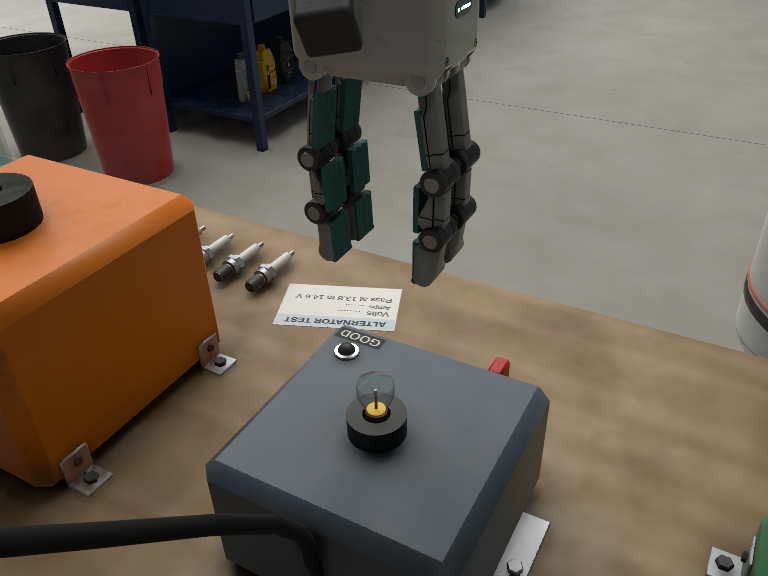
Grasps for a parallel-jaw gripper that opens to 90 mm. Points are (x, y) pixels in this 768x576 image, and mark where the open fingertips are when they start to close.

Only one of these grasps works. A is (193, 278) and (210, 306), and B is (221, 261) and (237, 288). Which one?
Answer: B

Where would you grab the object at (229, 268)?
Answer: [[238, 250], [268, 263]]

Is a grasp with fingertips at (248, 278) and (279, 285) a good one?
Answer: Yes

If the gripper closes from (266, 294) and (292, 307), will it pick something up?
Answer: No

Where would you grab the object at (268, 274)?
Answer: [[249, 271], [283, 289]]

